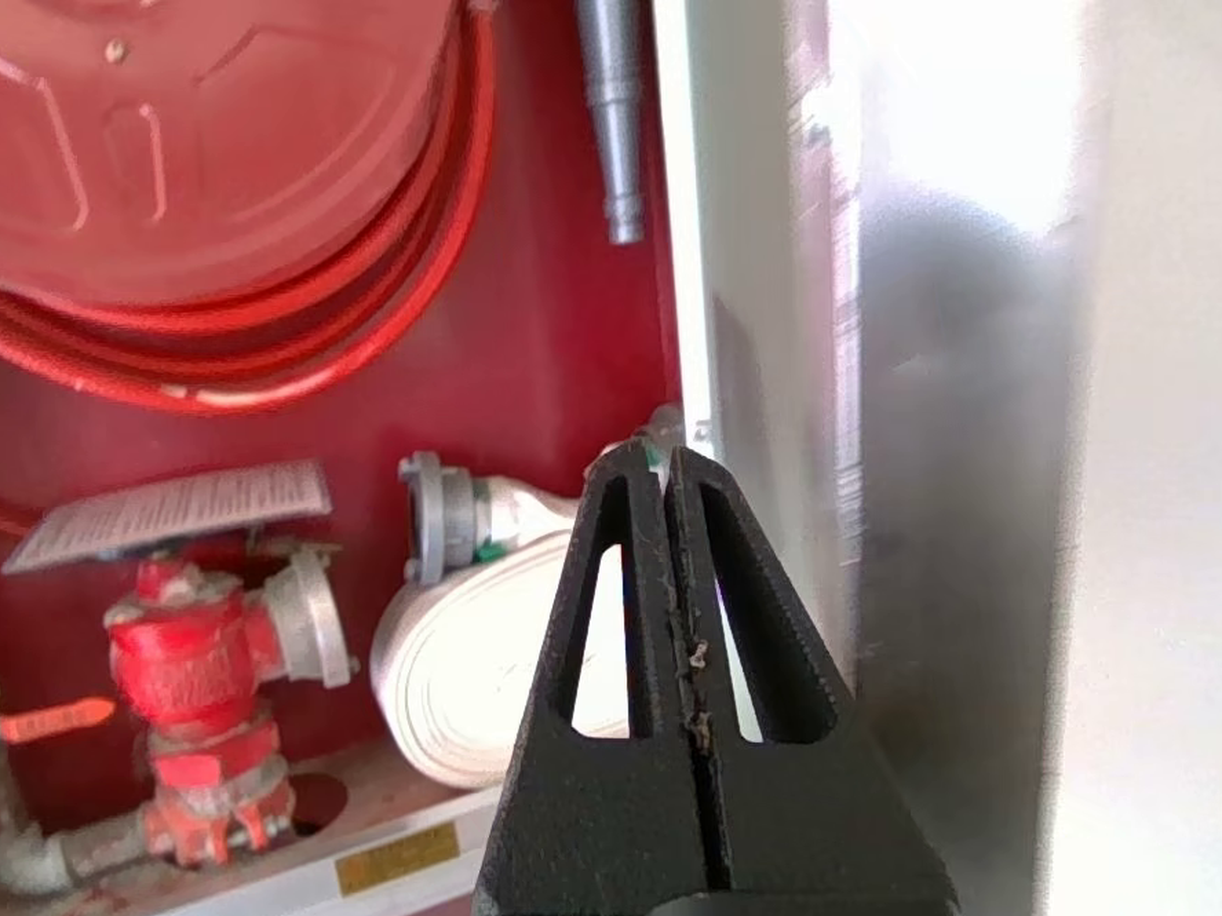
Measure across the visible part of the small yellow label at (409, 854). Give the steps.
Actual span ≈ 9.2 cm
Endpoints: (338, 879), (456, 838)
Apparent span = √((456 − 338)² + (879 − 838)²) = 125 px
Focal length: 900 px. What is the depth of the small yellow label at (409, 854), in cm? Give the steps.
Depth = focal length × actual span ÷ apparent span = 900 × 9.2 ÷ 125 = 66.2 cm
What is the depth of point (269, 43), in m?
0.500
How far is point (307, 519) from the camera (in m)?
0.743
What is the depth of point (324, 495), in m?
0.618
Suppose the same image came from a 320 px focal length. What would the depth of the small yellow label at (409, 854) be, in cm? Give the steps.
Depth = focal length × actual span ÷ apparent span = 320 × 9.2 ÷ 125 = 23.6 cm
